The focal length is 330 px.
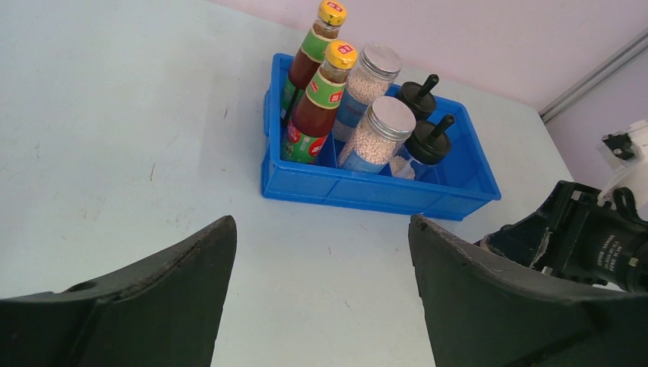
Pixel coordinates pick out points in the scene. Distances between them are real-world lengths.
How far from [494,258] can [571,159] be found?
94.3 centimetres

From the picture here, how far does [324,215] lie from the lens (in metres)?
0.453

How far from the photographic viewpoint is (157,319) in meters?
0.078

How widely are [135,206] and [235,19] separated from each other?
0.408 metres

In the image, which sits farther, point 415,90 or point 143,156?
point 415,90

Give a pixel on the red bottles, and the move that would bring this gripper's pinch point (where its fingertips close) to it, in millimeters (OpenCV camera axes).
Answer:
(315, 115), offset (-10, -97, 227)

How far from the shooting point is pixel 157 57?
19.31 inches

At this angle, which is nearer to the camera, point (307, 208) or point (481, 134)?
point (307, 208)

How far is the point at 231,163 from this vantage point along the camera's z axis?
443 millimetres

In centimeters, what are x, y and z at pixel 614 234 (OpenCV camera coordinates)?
(25.5, 4.4, 28.7)

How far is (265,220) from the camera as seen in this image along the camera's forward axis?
417 millimetres

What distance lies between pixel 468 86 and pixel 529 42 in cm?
14.9

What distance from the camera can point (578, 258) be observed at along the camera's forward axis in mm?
308

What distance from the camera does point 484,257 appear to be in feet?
0.313

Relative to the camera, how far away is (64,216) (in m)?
0.336

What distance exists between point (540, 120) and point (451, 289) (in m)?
0.941

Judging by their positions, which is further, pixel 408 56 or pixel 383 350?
pixel 408 56

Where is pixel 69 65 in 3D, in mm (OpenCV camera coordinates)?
(-338, -157, 428)
